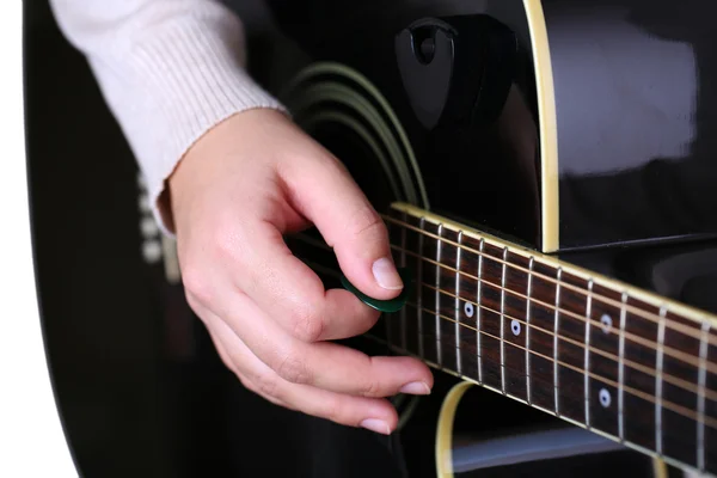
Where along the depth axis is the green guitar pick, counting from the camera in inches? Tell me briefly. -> Roughly 21.8 inches from the viewpoint.
